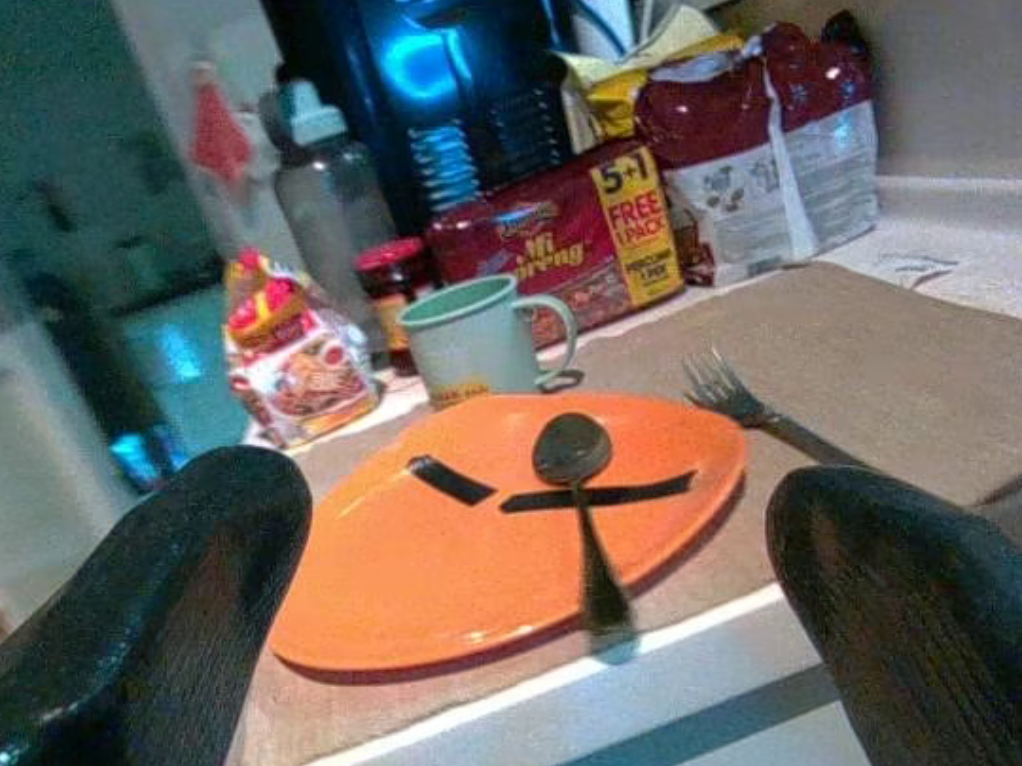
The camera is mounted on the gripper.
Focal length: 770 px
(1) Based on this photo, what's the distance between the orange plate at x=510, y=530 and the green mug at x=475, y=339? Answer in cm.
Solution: That's roughly 14.6 cm.
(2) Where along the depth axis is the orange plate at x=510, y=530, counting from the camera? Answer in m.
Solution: Estimated at 0.374 m.
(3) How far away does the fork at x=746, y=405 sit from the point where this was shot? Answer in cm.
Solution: Approximately 40.4 cm.
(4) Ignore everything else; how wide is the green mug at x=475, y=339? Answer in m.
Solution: I'd estimate 0.112 m.
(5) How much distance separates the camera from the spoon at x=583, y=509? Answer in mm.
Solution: The depth is 354 mm.
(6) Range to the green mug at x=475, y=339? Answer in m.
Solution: About 0.477 m.
